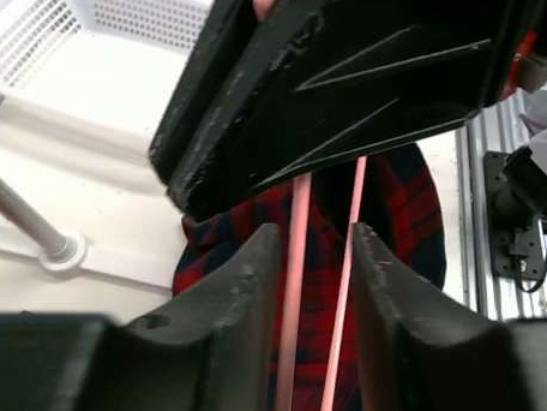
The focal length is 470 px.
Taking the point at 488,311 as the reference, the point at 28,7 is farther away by 14 cm.
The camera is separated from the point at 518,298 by 60 cm.
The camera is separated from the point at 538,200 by 54 cm.
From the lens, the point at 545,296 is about 60 cm away.
